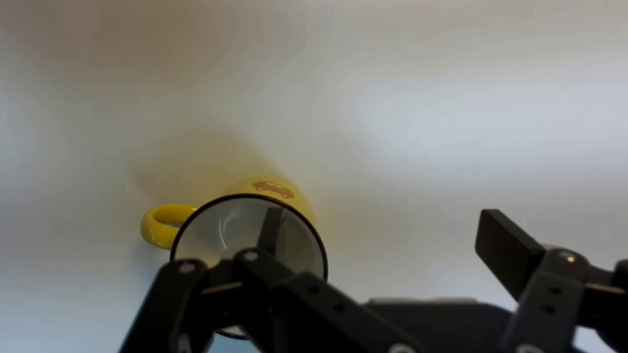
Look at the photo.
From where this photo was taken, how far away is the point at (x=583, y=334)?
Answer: Approximately 13.1 in.
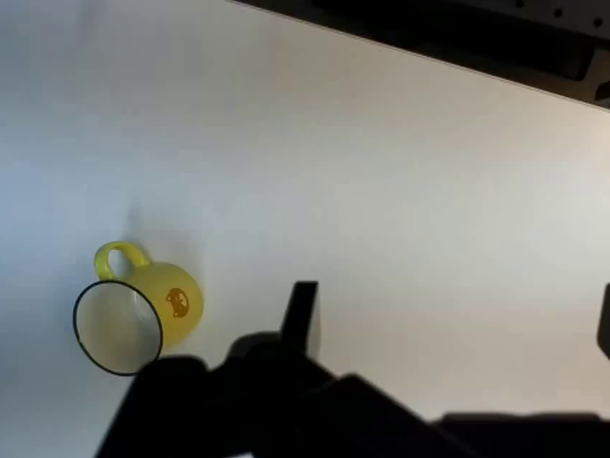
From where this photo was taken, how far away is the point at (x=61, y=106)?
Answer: Approximately 23.3 in.
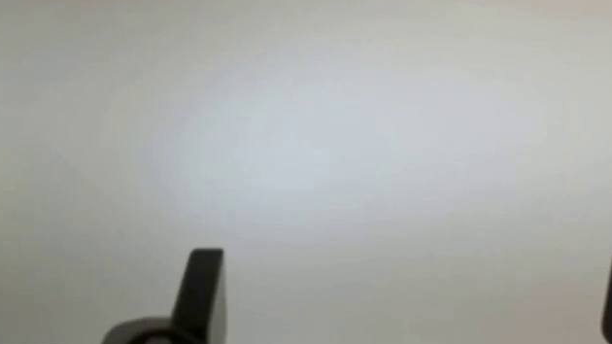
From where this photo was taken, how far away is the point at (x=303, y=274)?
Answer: Approximately 21.0 in.
